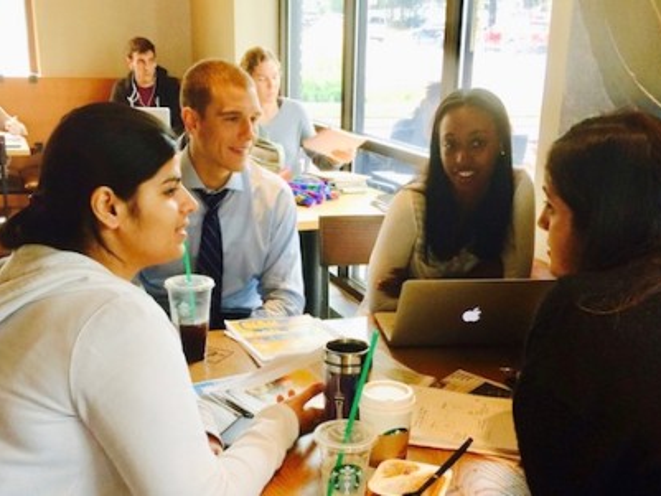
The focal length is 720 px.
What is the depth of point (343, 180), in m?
3.443
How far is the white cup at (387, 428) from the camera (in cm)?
110.2
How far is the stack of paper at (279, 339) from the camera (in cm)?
160.5
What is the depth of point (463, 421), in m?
1.247
